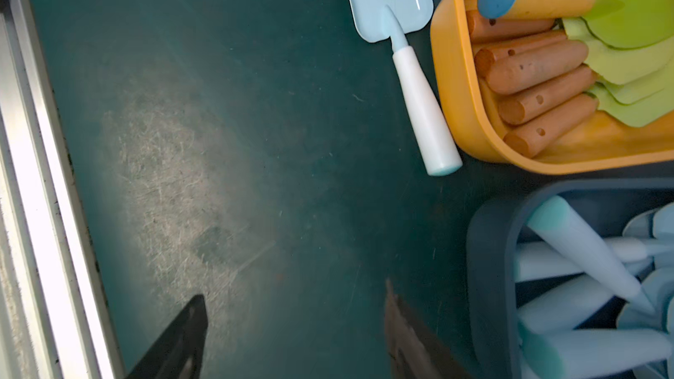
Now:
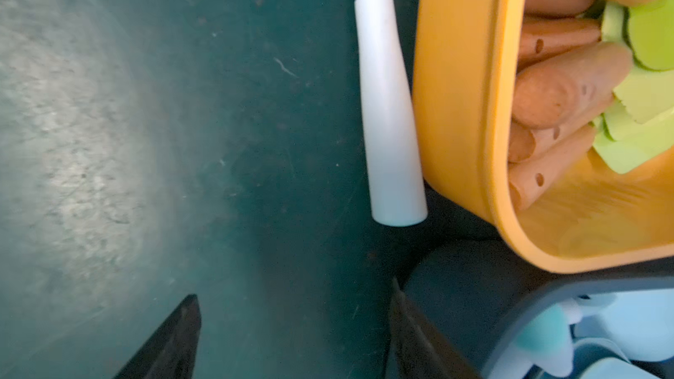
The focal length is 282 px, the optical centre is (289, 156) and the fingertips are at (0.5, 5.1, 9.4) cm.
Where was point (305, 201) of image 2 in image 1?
[383, 173]
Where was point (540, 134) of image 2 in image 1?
[525, 101]
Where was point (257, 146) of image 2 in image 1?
[349, 143]
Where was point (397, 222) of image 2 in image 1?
[443, 172]
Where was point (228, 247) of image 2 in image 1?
[340, 205]
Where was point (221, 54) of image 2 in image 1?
[324, 97]
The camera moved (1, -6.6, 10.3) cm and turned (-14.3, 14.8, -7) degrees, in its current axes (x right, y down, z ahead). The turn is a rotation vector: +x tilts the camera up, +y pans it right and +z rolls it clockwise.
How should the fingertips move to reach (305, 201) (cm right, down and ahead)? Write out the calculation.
Same point in image 1: (383, 173)
Lens distortion: small
With the camera's turn undone = (383, 173) rotated by (14.3, -14.8, 7) degrees = (309, 109)
Disparity in y = 109 - 201 = -92 px
Pixels from centre = 109 - 156 = -47 px
Depth = (focal length * move down - pixels from centre * move ahead) / disparity = (282 * (-6.6) - (-47) * 10.3) / (-92) = (-1861.2 - (-484.1)) / (-92) = -1377.1 / (-92) = 15.0 cm
Right of the camera: about 0.9 cm
Down from the camera: about 2.2 cm
Offset = (right, down, depth) - fingertips = (0.9, 2.2, 15.0) - (0.5, 5.1, 9.4) = (0.4, -2.9, 5.6) cm
Between the fingers? no
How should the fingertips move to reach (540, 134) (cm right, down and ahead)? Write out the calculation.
Same point in image 1: (525, 101)
Lens distortion: small
With the camera's turn undone = (525, 101) rotated by (14.3, -14.8, 7) degrees = (440, 62)
Disparity in x = 440 - 540 = -100 px
Pixels from centre = 440 - 289 = 151 px
Depth = (focal length * move right - pixels from centre * move ahead) / disparity = (282 * 1 - 151 * 10.3) / (-100) = (282 - 1555.3) / (-100) = -1273.3 / (-100) = 12.7 cm
Right of the camera = (x - centre x) * depth / focal length = (540 - 289) * 12.7 / 282 = 11.3 cm
Down from the camera = (y - centre y) * depth / focal length = (134 - 156) * 12.7 / 282 = -1.0 cm
Offset = (right, down, depth) - fingertips = (11.3, -1.0, 12.7) - (0.5, 5.1, 9.4) = (10.8, -6.1, 3.3) cm
Between the fingers? no
